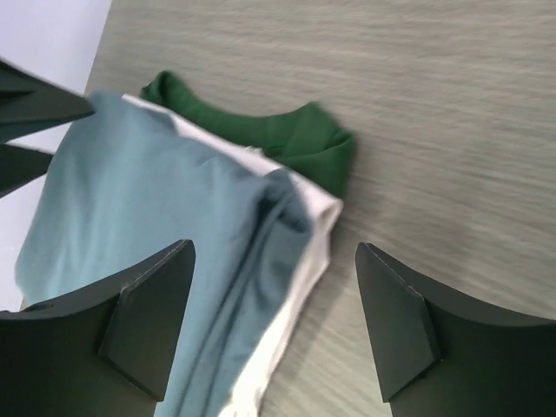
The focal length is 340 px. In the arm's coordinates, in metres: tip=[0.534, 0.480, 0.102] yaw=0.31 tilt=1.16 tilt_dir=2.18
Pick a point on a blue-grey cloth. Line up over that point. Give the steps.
Blue-grey cloth: at (132, 187)
Going straight down, the gripper lands at: (320, 254)
Error right in the picture ≈ -0.138 m
Error up in the picture ≈ 0.051 m
Picture right, in the arm's axes = (cos(yaw), sin(yaw)) = (cos(0.31), sin(0.31)) = (0.952, 0.305)
Picture up, in the arm's axes = (-sin(yaw), cos(yaw)) = (-0.305, 0.952)
Move = error right × picture right + error up × picture up = -0.138 × (0.952, 0.305) + 0.051 × (-0.305, 0.952) = (-0.147, 0.006) m
Goal = tip + move = (0.534, 0.480) + (-0.147, 0.006) = (0.387, 0.486) m
Length of the move = √((-0.147)² + 0.006²) = 0.147 m
Lined up before moving (within 0.02 m)? 0.147 ≥ 0.02, so no
